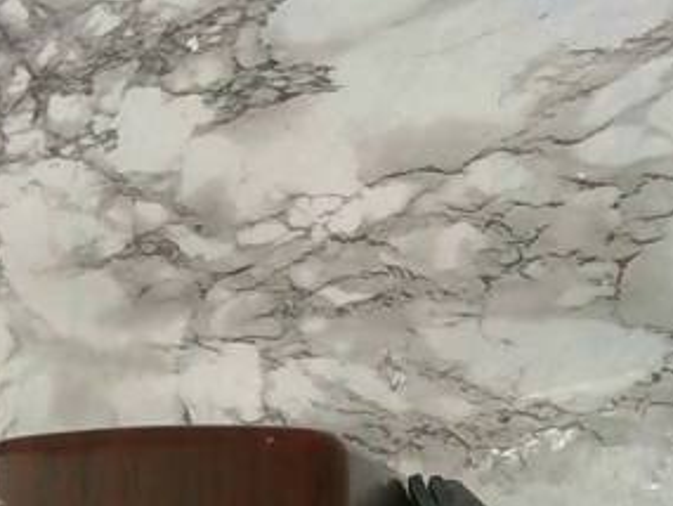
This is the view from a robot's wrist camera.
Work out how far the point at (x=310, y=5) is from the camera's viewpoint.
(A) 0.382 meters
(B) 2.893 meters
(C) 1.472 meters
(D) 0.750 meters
(A) 0.382 meters
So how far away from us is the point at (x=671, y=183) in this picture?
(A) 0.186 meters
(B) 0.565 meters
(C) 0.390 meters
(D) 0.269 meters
(D) 0.269 meters
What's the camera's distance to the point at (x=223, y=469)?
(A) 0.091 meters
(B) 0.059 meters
(A) 0.091 meters
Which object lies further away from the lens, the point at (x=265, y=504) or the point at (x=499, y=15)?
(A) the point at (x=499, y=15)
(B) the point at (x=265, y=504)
(A) the point at (x=499, y=15)
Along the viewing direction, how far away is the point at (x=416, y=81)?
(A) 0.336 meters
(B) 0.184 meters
(A) 0.336 meters
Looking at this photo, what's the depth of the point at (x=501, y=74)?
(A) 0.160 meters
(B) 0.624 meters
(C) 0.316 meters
(C) 0.316 meters
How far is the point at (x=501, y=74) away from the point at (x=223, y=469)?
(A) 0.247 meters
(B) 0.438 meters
(A) 0.247 meters
